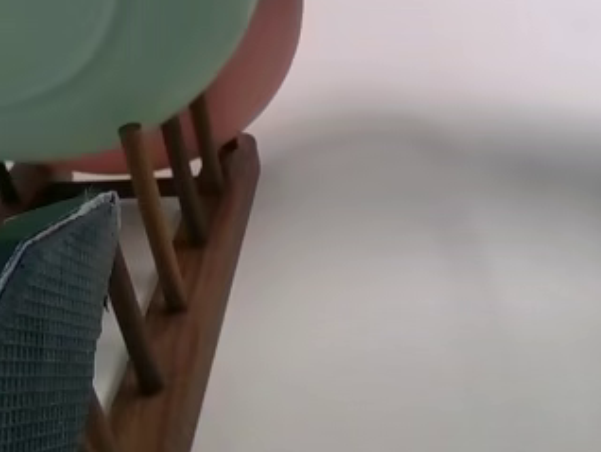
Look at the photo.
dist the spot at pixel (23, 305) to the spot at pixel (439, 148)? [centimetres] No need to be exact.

About 31 cm apart.

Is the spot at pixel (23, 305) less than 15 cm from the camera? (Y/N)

Y

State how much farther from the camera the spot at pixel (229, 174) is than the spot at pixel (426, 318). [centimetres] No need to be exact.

It's 6 cm farther away.

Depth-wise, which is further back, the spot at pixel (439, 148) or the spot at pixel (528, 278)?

The spot at pixel (439, 148) is further.

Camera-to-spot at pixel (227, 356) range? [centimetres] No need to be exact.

28 cm, roughly.

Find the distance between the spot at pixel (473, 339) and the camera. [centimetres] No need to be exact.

27 cm or so.

